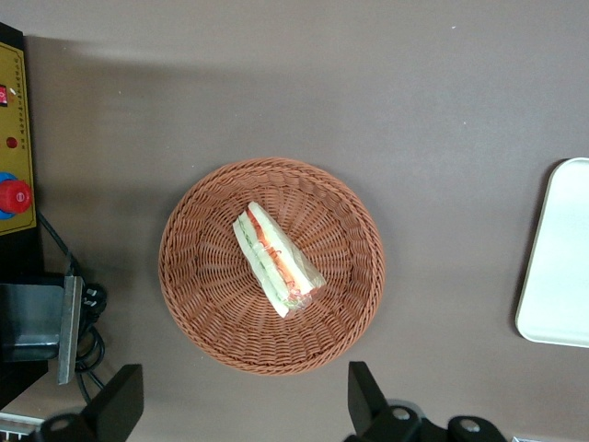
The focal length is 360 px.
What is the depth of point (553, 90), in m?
0.459
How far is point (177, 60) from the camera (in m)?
0.468
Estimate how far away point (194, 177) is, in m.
0.495
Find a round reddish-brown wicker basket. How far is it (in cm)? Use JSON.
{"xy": [184, 276], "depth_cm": 48.7}
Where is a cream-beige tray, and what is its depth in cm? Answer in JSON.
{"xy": [561, 258], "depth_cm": 49.6}
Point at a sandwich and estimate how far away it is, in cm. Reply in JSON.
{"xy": [276, 261], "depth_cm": 40.6}
